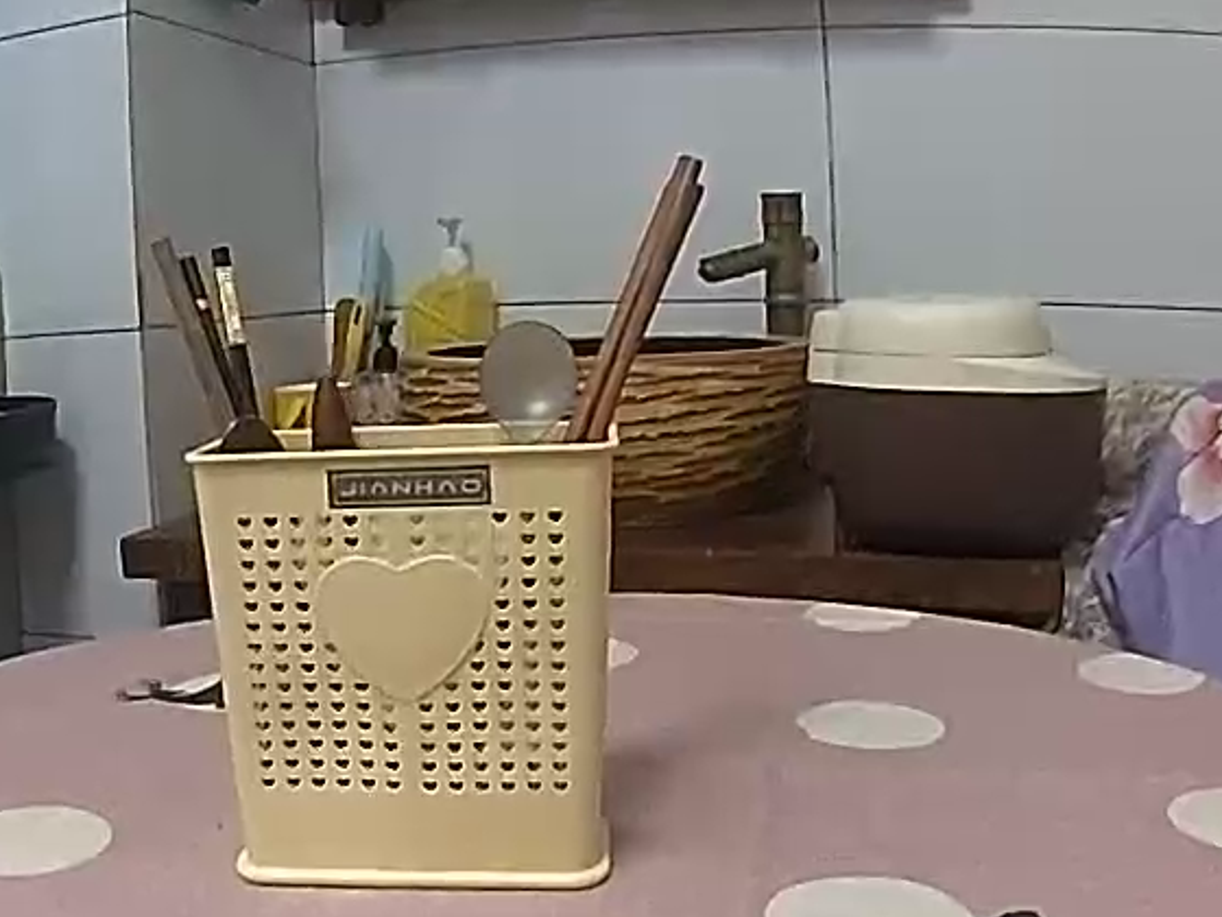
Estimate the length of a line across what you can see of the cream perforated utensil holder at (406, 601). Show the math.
Real size ~ 13.0 cm
Opposite edges: (219, 656), (605, 656)
Size in the image = 605 - 219 = 386 px
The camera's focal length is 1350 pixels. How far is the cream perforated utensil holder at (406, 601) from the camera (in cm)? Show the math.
Depth = focal length * real size / size in the image = 1350 * 13.0 / 386 = 45.5 cm
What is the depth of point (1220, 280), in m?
1.22
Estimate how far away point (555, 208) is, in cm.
145.7
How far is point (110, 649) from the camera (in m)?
0.79
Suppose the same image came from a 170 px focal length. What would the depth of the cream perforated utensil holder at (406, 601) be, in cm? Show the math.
Depth = focal length * real size / size in the image = 170 * 13.0 / 386 = 5.7 cm
